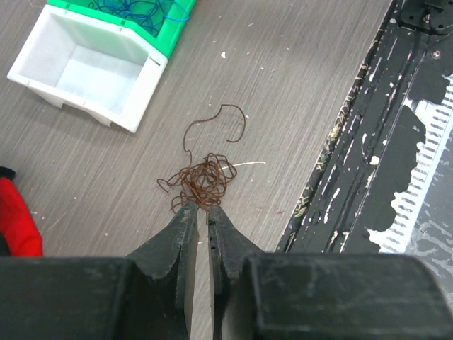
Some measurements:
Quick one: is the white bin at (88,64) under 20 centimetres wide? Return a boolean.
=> True
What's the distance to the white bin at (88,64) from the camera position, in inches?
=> It's roughly 19.3 inches from the lens.
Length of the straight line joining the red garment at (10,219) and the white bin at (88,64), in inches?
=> Straight line: 10.4 inches.
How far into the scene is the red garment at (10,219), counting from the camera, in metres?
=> Around 0.441 metres.
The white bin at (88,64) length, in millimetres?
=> 188 millimetres end to end.
